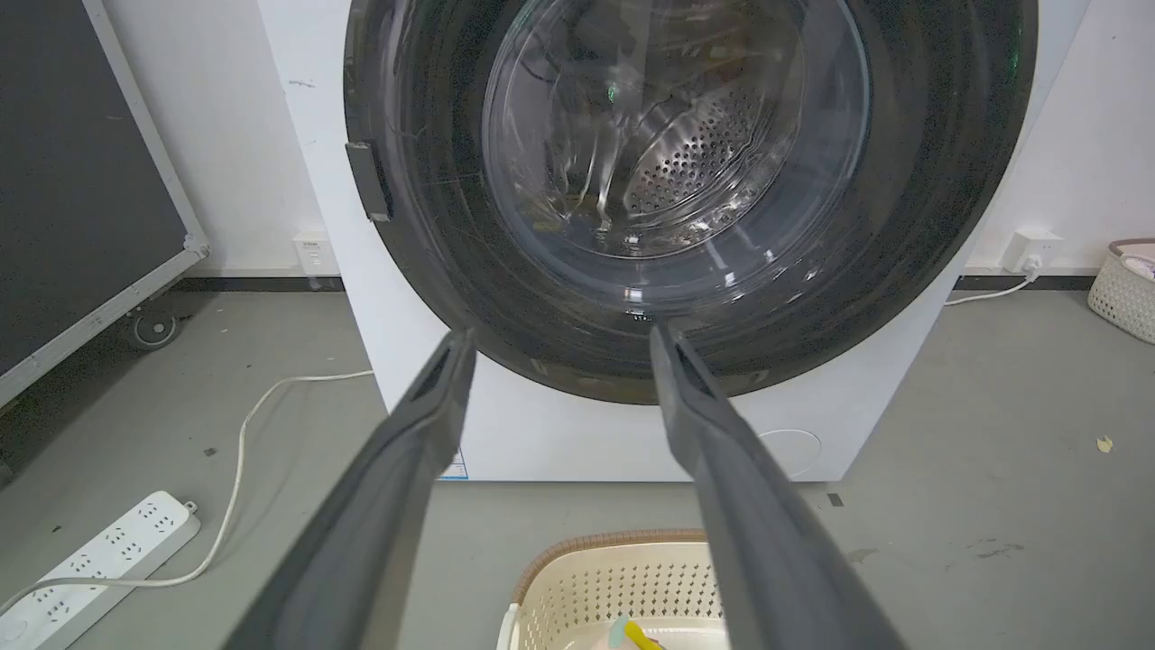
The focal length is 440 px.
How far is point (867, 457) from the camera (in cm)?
67.1
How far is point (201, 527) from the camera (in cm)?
59.9
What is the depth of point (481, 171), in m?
0.376
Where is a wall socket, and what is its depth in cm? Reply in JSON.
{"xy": [1032, 242], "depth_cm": 92.9}
